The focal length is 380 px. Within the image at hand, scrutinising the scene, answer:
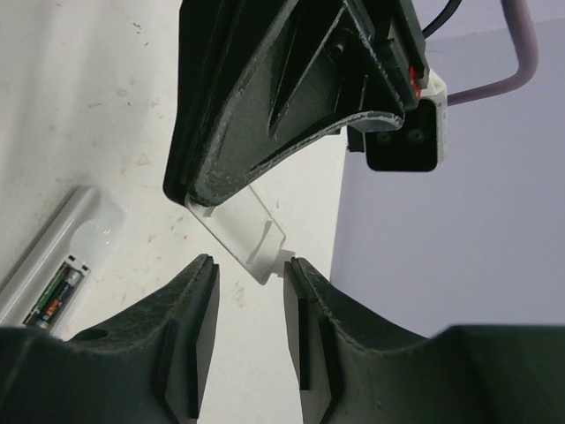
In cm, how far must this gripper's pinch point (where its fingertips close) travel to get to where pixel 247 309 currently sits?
38.9

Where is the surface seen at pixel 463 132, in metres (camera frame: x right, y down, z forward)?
(0.375, -0.164, 0.816)

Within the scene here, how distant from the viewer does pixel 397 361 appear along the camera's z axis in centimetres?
4.2

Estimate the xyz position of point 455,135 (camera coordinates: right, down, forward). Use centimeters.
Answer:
(36.1, -16.0, 82.3)

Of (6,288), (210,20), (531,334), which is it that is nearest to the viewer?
(531,334)

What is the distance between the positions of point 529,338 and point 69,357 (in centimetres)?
4.2

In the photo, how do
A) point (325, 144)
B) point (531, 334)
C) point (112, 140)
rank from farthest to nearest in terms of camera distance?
point (325, 144), point (112, 140), point (531, 334)

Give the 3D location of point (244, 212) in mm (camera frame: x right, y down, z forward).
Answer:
(-14, 0, 133)

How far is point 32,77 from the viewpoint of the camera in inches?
9.50

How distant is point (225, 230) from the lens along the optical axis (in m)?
0.125

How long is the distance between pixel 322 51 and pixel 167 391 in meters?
0.127

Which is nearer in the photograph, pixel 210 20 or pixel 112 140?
pixel 210 20

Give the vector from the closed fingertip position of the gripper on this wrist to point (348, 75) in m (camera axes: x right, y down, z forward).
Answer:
(0.040, -0.074, 0.011)

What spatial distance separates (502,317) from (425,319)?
0.131m

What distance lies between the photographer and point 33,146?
24.4 cm

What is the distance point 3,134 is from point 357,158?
2.533 ft

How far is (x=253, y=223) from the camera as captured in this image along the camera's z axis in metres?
0.138

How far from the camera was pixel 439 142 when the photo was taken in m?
0.213

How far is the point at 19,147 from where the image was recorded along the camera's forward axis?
237 millimetres

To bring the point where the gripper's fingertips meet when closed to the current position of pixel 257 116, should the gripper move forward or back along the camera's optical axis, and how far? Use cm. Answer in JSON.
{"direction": "back", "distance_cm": 3.0}

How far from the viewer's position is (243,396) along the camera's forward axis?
521 mm

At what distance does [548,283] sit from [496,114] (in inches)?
13.39

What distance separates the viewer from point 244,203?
132 mm

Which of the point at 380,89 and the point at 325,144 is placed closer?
the point at 380,89

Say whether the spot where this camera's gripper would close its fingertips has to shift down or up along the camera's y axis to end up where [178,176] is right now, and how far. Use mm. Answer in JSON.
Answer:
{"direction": "up", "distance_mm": 28}

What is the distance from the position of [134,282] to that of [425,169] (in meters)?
0.254

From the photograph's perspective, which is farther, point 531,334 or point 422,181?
point 422,181
